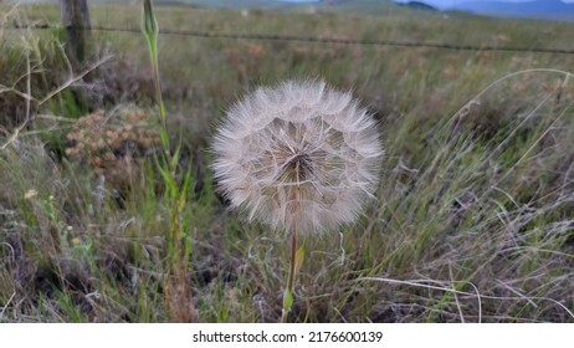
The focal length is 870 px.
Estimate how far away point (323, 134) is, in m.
0.45
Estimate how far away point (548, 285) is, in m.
0.56
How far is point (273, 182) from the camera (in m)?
0.44
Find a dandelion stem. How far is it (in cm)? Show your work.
Position in the image: (290, 277)
Edges: (285, 322), (296, 228)
Apparent size = √((296 - 285)² + (322 - 228)²) = 95 px
Physical size ≈ 5.0 cm
Distance from the camera = focal length · physical size / apparent size = 870 · 5.0 / 95 = 45.8 cm
